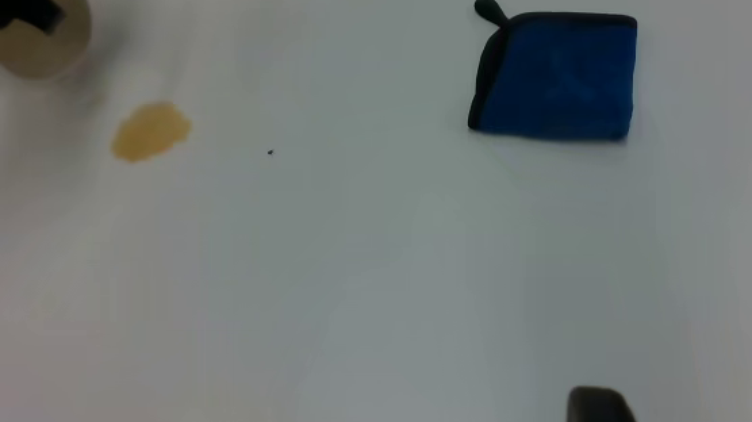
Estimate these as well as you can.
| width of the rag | 112 millimeters |
